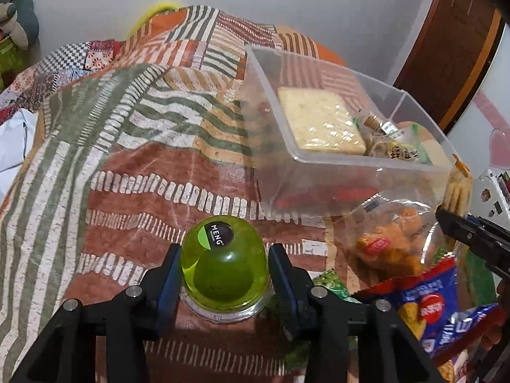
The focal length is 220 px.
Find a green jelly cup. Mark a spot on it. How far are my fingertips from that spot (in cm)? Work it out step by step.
Where the fingertips would meet: at (227, 250), depth ≈ 13.1 cm
Green jelly cup: at (224, 263), depth ≈ 9.3 cm
Forward = object depth - fingertip depth = 9.3 - 13.1 = -3.8 cm
Right of the fingertips ≈ -0.1 cm
Down from the fingertips ≈ -0.4 cm
Total distance = √(forward² + right² + down²) = √((-3.8)² + (-0.1)² + (-0.4)²) = 3.8 cm
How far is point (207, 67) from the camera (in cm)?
37.3
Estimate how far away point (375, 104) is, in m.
0.24
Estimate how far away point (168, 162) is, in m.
0.17
